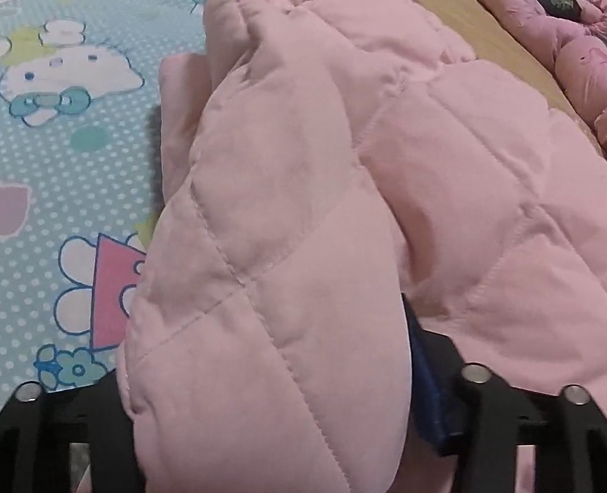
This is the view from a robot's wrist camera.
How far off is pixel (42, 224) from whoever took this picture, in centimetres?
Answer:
13.1 cm
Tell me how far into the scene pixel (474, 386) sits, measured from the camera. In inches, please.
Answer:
2.9 in
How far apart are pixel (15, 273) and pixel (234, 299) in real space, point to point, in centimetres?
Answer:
11.2 cm
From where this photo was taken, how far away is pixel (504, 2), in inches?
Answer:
37.9 in
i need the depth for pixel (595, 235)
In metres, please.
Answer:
0.131 m
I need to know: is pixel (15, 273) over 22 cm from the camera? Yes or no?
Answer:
no
